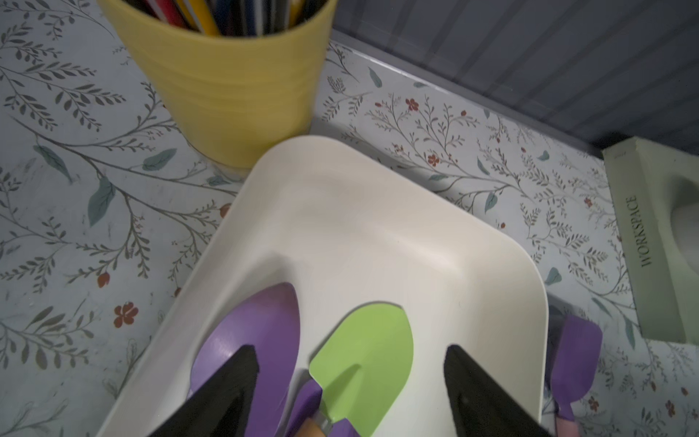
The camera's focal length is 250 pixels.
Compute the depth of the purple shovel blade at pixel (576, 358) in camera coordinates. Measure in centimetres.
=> 27.0 centimetres
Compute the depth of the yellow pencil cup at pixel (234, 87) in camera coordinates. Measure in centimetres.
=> 11.6 centimetres
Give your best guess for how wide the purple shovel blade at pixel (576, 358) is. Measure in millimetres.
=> 46 millimetres
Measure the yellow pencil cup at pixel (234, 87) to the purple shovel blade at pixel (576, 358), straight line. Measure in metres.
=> 0.398 metres
